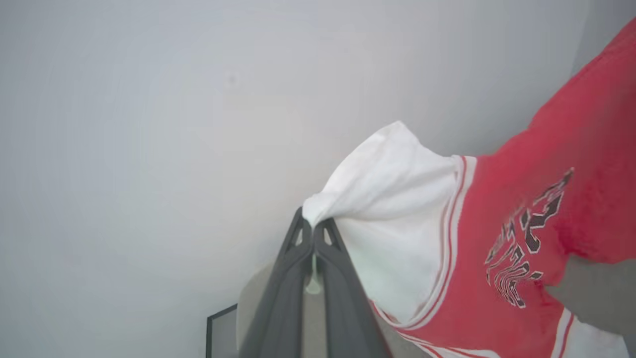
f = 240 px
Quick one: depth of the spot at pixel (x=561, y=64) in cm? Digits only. 51.1
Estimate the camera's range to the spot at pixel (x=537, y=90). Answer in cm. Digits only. 54.1
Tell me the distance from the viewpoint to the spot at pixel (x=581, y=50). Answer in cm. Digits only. 49.9
